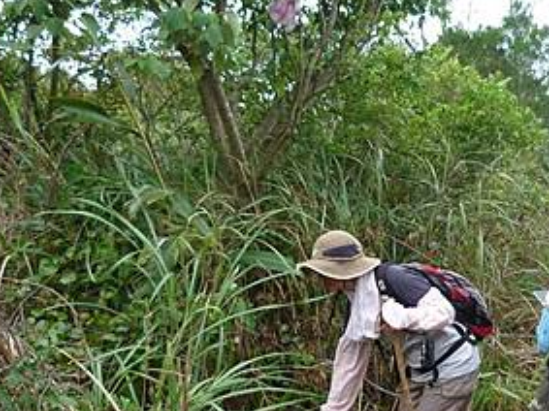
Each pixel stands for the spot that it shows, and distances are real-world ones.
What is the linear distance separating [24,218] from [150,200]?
557 millimetres

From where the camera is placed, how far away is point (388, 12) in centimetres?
573

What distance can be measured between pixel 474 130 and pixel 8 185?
121 inches

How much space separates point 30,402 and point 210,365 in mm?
1229

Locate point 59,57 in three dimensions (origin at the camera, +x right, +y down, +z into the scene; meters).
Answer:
(-1.05, -0.73, 4.79)

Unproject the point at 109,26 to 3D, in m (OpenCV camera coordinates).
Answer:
(-0.80, -0.88, 4.75)

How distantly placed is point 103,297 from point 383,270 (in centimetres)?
122

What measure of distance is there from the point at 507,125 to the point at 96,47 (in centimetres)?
290

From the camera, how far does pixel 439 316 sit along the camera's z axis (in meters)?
3.79

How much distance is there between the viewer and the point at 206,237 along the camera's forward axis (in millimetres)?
4203

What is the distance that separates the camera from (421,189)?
5.78m

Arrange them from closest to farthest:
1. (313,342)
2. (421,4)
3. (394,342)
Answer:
(394,342) < (313,342) < (421,4)

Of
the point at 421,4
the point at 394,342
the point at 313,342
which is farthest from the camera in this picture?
the point at 421,4

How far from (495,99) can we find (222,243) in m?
2.60

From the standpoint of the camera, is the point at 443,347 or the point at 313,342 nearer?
the point at 443,347

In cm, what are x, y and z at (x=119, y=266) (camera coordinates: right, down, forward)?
(-69, 27, 432)

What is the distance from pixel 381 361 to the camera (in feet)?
15.7

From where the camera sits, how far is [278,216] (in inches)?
196

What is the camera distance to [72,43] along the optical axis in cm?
453

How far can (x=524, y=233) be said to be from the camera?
5.99 metres

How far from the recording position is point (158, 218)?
4.55 m

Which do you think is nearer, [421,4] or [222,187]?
[222,187]
